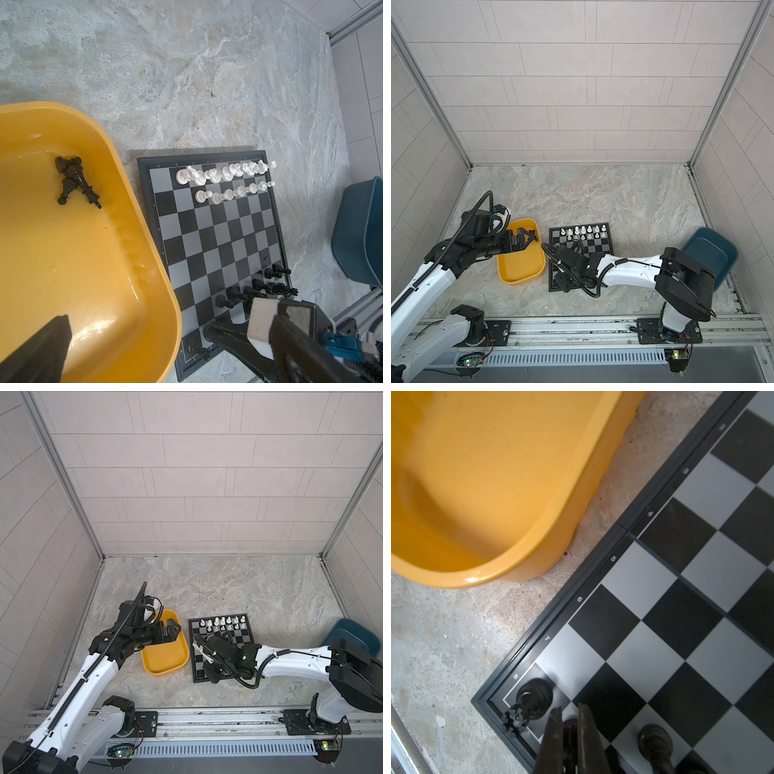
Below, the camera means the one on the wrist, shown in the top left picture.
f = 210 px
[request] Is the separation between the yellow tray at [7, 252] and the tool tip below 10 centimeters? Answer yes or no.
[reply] No
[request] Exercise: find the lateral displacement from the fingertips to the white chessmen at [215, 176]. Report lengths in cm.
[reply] 6.6 centimeters to the right
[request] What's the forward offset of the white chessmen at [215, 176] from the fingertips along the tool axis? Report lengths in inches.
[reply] 8.7 inches
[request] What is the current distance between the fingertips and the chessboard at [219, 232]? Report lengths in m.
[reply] 0.223 meters
